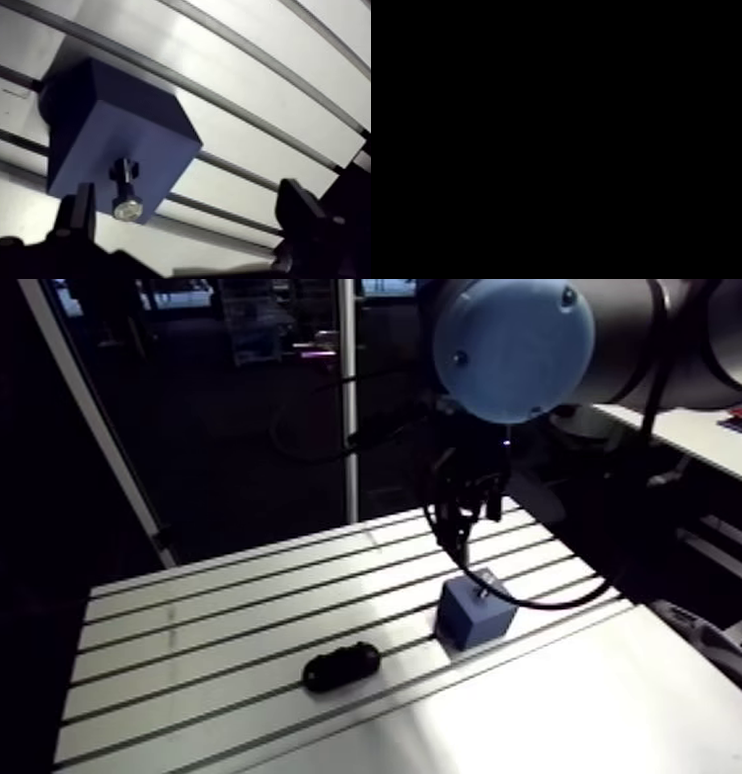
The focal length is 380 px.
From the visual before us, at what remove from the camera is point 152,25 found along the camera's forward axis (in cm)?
25.9

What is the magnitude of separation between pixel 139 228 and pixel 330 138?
0.211 m

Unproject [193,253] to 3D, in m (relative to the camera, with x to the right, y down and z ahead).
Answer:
(0.011, 0.120, 0.388)

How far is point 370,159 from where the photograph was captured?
6.314ft

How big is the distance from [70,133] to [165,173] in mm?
65

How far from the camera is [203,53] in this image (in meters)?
0.283

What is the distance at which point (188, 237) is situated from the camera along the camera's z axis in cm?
37.2

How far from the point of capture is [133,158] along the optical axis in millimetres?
230

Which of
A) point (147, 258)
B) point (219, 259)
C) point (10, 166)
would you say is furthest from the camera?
point (219, 259)

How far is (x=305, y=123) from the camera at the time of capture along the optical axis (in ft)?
1.141

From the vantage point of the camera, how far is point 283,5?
27.8 cm

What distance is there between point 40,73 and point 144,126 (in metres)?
0.095

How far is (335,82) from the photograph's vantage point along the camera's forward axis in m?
0.334

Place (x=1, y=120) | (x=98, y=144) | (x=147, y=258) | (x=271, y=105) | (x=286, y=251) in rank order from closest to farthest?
(x=98, y=144), (x=1, y=120), (x=271, y=105), (x=147, y=258), (x=286, y=251)

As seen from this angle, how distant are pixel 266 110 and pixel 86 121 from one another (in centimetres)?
17.4

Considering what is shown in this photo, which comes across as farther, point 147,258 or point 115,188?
point 147,258

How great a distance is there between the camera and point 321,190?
40.7cm

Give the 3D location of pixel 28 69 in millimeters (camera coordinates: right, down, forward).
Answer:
(-111, -51, 250)

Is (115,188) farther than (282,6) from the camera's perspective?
No

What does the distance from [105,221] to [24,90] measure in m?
0.142

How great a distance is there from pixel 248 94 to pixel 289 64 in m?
0.044

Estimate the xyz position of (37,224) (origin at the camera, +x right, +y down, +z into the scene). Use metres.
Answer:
(-0.130, 0.075, 0.311)

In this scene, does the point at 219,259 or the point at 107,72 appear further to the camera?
the point at 219,259
